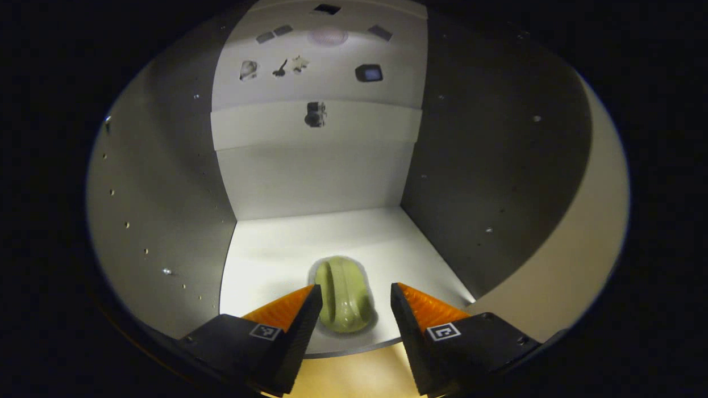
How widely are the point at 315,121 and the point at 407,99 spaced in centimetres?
16.9

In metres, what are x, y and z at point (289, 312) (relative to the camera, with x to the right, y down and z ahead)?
(-0.043, 0.085, 0.092)

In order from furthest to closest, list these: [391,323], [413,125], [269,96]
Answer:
[413,125]
[269,96]
[391,323]

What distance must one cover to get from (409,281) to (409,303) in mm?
154

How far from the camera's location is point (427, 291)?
0.22m

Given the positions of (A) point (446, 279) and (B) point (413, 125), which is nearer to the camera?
(A) point (446, 279)

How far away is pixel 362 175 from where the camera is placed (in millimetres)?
341

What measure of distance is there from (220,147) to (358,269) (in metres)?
0.30

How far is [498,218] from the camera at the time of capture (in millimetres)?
169

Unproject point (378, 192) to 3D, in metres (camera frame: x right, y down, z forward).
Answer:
(0.050, -0.016, 0.375)

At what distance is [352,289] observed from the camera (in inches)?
6.89

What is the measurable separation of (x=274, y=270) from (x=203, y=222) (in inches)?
5.24

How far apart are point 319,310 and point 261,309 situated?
0.05 m

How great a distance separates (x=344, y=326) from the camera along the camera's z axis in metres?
0.14

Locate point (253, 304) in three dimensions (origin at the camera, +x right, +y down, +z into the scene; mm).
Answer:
(-137, 161, 177)

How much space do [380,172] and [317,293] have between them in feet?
0.91

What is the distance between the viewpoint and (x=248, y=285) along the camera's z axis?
203 mm

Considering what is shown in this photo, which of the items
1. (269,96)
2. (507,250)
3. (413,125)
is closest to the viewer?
(507,250)

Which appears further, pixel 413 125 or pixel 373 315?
pixel 413 125

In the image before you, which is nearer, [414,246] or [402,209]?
[414,246]

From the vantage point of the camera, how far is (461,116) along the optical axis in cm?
20.3

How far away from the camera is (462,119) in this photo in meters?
0.20

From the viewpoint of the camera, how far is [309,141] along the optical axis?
0.903ft
